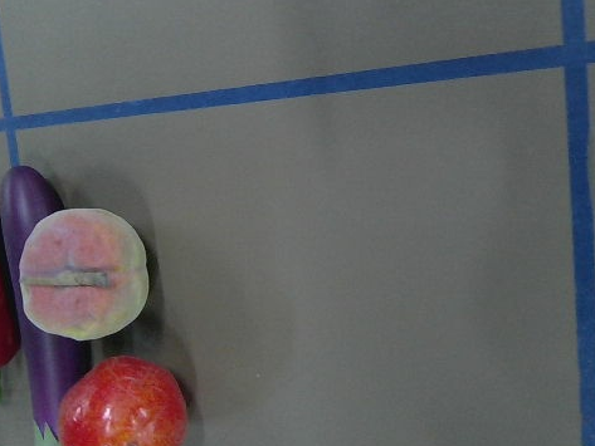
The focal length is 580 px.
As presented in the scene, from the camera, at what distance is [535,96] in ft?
0.888

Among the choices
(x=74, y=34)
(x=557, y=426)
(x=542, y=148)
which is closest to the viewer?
(x=542, y=148)

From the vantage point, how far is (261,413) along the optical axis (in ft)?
1.254

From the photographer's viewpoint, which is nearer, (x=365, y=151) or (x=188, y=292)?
(x=365, y=151)

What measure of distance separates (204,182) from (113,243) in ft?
0.213

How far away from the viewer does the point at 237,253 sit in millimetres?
369

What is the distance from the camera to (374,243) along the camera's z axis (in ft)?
1.063

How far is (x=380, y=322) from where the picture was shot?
331 mm

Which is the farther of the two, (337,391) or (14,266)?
(14,266)

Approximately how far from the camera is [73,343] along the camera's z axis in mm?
427

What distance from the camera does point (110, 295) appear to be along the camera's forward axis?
353 millimetres

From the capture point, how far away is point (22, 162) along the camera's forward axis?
1.475 feet

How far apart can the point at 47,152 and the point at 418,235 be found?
28.3 cm

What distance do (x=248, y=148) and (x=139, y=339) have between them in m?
0.166

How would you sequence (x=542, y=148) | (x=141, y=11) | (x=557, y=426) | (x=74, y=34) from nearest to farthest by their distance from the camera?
1. (x=542, y=148)
2. (x=557, y=426)
3. (x=141, y=11)
4. (x=74, y=34)

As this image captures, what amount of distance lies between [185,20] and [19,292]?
21.7 centimetres

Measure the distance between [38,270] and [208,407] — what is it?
0.142 metres

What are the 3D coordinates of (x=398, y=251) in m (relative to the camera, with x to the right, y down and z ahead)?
(0.056, 0.016, 0.318)

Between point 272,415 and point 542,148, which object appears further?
point 272,415

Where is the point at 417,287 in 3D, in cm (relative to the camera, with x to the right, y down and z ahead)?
(6.6, 3.5, 31.7)

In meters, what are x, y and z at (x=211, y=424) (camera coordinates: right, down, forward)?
(-0.057, 0.136, 0.403)

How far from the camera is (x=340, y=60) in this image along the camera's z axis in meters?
0.315

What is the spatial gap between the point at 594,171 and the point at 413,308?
11.8 centimetres
